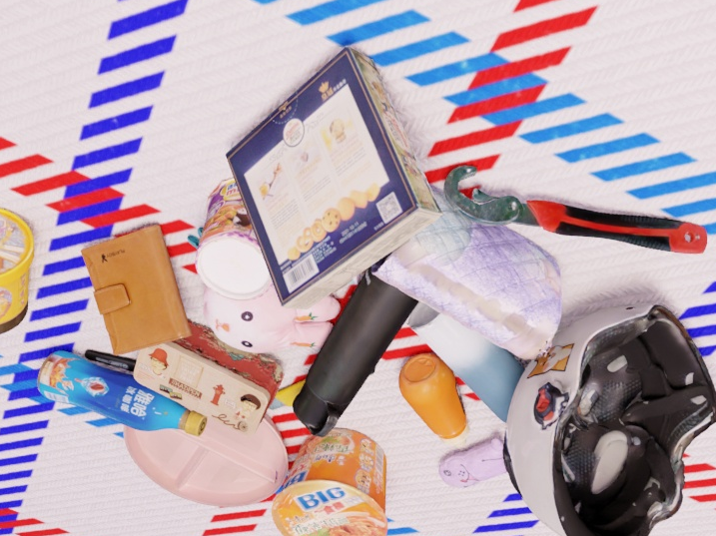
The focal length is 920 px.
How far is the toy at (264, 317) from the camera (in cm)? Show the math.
Edges: (205, 312), (340, 312)
Real size across the view: about 15.7 cm
Apparent size = 340 - 205 = 135 px
Depth = focal length * real size / apparent size = 920 * 15.7 / 135 = 107.0 cm
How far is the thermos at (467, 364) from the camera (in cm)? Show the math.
Edges: (420, 302), (513, 394)
Real size across the view: about 15.1 cm
Apparent size = sqrt((513 - 420)^2 + (394 - 302)^2) = 131 px
Depth = focal length * real size / apparent size = 920 * 15.1 / 131 = 106.0 cm
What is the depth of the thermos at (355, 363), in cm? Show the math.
Edges: (392, 287), (303, 425)
Real size across the view: about 18.7 cm
Apparent size = sqrt((392 - 303)^2 + (425 - 287)^2) = 164 px
Depth = focal length * real size / apparent size = 920 * 18.7 / 164 = 104.9 cm
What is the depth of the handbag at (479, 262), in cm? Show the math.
Edges: (389, 255), (550, 345)
Real size across the view: about 18.7 cm
Apparent size = sqrt((550 - 389)^2 + (345 - 255)^2) = 184 px
Depth = focal length * real size / apparent size = 920 * 18.7 / 184 = 93.5 cm
